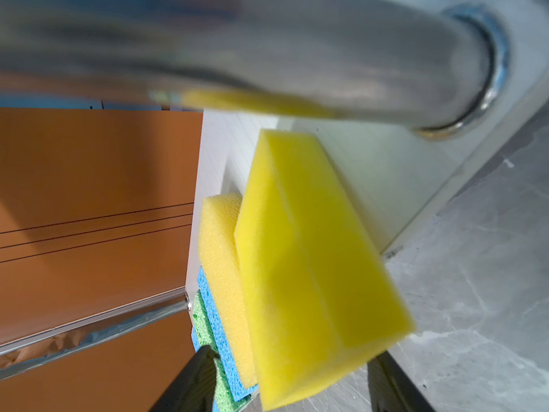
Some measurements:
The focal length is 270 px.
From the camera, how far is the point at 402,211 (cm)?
I'd estimate 8.8 cm.
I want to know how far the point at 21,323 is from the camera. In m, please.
0.614 m.
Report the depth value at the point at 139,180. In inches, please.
Looks like 17.3 in.
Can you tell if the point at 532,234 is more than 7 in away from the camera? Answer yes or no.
no
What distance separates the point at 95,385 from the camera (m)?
It's roughly 0.675 m from the lens.
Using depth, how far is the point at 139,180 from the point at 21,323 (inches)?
Roughly 18.2 in.
